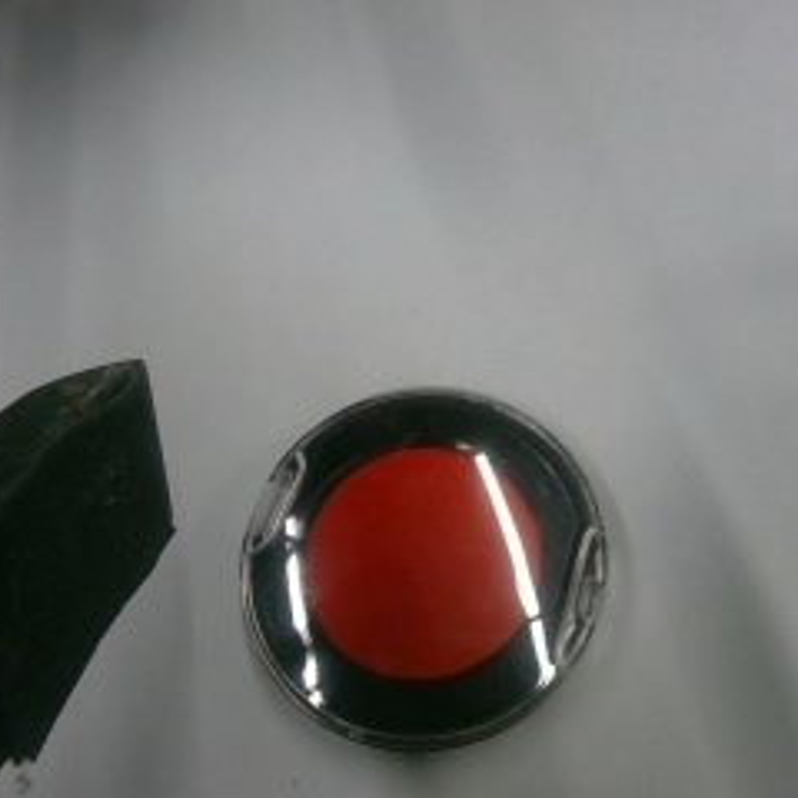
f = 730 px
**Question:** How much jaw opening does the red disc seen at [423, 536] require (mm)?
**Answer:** 38

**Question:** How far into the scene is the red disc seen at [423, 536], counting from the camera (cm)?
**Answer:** 12.2

